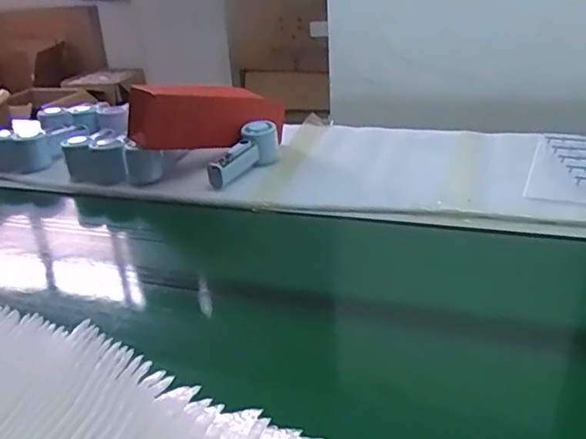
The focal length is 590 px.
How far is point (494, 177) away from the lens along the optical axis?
835mm

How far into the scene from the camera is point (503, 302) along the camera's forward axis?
3.548 ft

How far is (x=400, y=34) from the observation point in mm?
1331

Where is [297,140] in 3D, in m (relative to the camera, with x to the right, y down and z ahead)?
(0.008, -0.142, 1.051)

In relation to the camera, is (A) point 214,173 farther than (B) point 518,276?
No

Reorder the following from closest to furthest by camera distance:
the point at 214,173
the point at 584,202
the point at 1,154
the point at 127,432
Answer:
the point at 127,432 < the point at 584,202 < the point at 214,173 < the point at 1,154

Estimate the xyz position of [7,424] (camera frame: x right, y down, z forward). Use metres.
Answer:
(-0.171, 0.122, 0.344)

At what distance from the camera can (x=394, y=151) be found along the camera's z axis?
0.999 meters

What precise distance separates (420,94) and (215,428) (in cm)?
114.8

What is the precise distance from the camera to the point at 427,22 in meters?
1.315

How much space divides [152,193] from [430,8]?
30.74 inches

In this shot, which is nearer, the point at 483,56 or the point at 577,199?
the point at 577,199

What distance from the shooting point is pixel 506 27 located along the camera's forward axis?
4.193 feet

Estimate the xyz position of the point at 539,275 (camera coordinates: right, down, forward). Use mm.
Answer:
(433, 99, 1050)

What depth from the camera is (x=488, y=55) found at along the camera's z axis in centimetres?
131.0

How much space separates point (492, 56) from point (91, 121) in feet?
2.831

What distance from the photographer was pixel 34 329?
0.407 metres

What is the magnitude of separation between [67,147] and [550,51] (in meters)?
0.989

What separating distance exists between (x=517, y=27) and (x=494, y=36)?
48 mm

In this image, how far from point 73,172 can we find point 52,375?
65.1 cm

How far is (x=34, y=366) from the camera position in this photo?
381 millimetres

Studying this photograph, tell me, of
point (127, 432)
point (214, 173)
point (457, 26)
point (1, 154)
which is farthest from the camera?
point (457, 26)

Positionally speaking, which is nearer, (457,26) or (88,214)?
(88,214)
